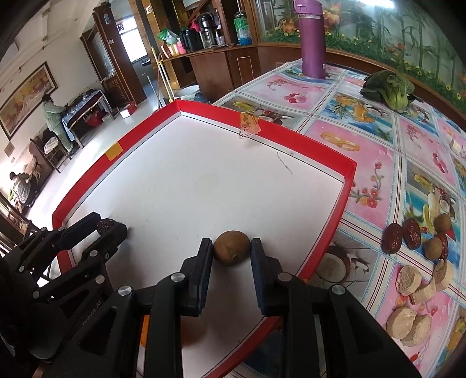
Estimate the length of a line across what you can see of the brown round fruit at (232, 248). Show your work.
Physical span ≈ 2.3 cm
Opposite edges: (232, 230), (232, 265)
Span in the image = 265 − 230 = 35 px
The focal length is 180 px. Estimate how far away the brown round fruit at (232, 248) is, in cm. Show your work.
Depth = focal length × physical span / span in the image = 180 × 2.3 / 35 = 11.8 cm
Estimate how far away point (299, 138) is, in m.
0.158
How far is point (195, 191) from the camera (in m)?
0.168
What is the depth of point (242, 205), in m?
0.152
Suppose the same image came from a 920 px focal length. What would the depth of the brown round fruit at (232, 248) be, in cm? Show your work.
Depth = focal length × physical span / span in the image = 920 × 2.3 / 35 = 60.5 cm
